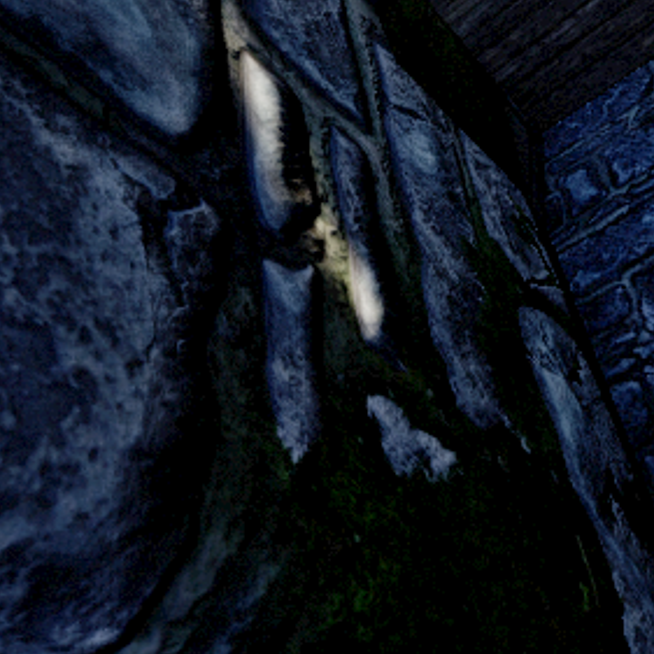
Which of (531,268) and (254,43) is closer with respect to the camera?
(254,43)

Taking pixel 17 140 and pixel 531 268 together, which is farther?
pixel 531 268

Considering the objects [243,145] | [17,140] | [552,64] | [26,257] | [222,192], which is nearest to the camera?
[26,257]

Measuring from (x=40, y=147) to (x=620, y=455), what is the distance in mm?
1649

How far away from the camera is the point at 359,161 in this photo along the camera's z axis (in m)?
1.54

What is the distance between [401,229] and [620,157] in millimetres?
1475

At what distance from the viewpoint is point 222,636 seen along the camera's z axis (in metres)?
0.82

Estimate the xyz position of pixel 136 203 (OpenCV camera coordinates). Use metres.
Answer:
(-0.23, -0.15, 0.91)

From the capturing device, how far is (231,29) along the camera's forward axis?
138cm

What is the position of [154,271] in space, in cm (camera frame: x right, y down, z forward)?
(-20, -7, 88)

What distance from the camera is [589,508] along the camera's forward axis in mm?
1574

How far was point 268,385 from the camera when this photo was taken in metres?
0.94

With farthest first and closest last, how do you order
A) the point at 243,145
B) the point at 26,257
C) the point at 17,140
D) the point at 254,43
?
the point at 254,43 → the point at 243,145 → the point at 17,140 → the point at 26,257

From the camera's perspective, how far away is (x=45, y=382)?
2.31 ft

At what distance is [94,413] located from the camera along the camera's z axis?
731 millimetres

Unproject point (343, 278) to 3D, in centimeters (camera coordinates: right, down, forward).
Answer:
(3, -9, 123)

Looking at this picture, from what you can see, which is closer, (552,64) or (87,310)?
(87,310)

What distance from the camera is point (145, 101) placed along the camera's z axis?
3.40 feet

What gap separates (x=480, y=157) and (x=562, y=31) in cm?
113

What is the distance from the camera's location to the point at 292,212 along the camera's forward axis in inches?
47.4

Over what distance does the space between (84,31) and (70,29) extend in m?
0.02

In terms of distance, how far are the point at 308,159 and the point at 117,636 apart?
34.1 inches

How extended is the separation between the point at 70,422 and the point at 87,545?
4.4 inches
